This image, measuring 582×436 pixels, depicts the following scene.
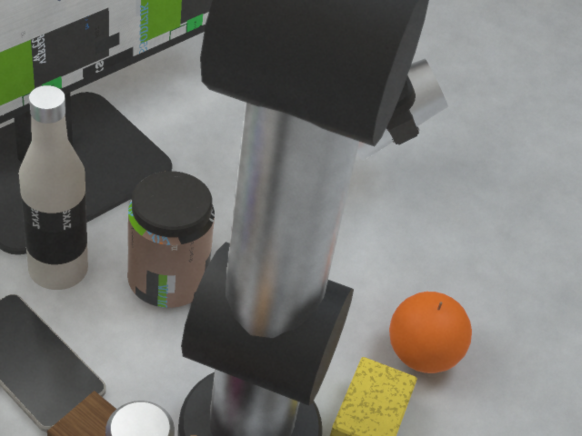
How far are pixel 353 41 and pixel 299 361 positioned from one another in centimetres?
29.5

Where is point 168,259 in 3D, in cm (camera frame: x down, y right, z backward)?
(3.9, -11.6, -100.4)

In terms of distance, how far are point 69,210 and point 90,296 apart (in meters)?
0.116

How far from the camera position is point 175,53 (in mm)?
1336

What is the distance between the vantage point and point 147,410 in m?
0.831

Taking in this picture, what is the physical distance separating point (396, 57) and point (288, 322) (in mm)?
268

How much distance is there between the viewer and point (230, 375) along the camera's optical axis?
84.6 centimetres

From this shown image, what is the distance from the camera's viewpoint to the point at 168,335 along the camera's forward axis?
1.044 metres

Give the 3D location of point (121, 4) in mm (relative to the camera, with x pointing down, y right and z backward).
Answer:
(-218, -172, -1076)

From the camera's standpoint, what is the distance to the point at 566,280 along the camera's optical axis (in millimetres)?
1156

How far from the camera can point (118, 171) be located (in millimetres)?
1172

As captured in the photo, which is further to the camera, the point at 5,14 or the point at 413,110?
the point at 413,110

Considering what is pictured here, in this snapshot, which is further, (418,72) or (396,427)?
(418,72)

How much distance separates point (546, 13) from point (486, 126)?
0.910 ft

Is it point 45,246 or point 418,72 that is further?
point 418,72

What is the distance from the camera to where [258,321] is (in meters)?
0.778

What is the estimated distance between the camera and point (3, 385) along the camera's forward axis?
0.976 m
